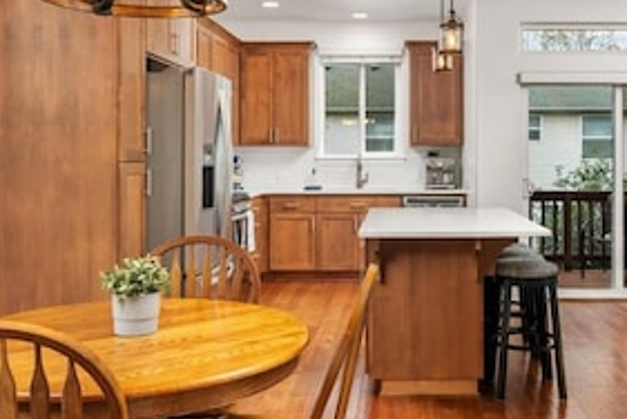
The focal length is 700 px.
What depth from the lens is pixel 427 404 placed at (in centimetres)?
355

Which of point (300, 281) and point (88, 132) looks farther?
point (300, 281)

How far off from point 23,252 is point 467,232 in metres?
2.09

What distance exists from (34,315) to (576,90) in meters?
4.72

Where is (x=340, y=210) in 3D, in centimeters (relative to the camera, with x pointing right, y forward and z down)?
(29, 686, 0)

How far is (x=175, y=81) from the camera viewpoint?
4147 mm

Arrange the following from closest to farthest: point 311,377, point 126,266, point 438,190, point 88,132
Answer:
point 126,266 < point 88,132 < point 311,377 < point 438,190

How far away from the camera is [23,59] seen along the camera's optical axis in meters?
3.44

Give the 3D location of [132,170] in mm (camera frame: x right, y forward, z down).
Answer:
(-848, 3503, -199)

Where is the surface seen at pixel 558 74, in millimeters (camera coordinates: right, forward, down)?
(2044, 5532, -1121)

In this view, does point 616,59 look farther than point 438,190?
No

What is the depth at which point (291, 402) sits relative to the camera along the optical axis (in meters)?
3.62

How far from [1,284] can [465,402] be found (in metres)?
2.32

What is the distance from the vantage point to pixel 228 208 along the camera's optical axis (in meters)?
5.02

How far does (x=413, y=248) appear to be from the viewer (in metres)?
3.58

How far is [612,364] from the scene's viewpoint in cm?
405

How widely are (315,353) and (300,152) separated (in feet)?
10.9

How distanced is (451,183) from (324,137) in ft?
4.70

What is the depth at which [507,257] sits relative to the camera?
3.81 m

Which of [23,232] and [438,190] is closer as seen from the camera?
[23,232]

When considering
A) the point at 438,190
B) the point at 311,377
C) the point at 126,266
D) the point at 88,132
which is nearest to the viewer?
the point at 126,266

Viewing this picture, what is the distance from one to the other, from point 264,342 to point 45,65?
6.83 feet

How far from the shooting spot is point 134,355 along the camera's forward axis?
193 centimetres
